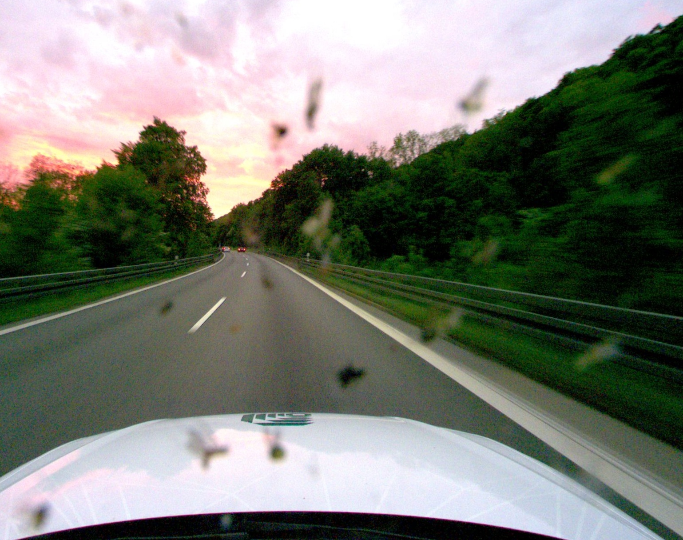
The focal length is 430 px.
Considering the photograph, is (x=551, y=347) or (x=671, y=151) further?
(x=671, y=151)

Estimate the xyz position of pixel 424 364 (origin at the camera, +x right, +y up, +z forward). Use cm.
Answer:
(105, -124, 612)

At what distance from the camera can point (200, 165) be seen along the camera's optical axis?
53533 millimetres

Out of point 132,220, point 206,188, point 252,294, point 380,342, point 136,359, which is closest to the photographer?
point 136,359

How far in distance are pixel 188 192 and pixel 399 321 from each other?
5066 centimetres

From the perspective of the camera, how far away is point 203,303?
12.8 metres

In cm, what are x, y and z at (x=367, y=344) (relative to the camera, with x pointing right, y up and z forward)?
(36, -120, 730)

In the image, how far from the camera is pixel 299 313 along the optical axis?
10.8 meters

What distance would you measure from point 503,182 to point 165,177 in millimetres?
61711

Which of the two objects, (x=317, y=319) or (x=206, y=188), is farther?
(x=206, y=188)

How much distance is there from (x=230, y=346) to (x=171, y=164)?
4649 centimetres

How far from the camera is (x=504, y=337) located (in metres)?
6.80

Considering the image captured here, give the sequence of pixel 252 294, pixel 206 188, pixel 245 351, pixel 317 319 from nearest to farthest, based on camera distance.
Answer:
pixel 245 351
pixel 317 319
pixel 252 294
pixel 206 188

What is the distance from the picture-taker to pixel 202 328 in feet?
27.9

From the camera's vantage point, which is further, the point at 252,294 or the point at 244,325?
the point at 252,294

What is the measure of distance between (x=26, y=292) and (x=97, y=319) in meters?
2.52

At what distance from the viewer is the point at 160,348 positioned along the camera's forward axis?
21.6 ft

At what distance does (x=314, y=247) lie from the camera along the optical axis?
66564 millimetres

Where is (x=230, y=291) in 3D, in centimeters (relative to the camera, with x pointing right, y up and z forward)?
(-445, -86, 1657)

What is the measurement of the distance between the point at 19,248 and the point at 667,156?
116 feet

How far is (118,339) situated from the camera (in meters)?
7.25

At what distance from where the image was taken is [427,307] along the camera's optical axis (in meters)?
9.69

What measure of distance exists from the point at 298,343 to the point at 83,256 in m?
21.0
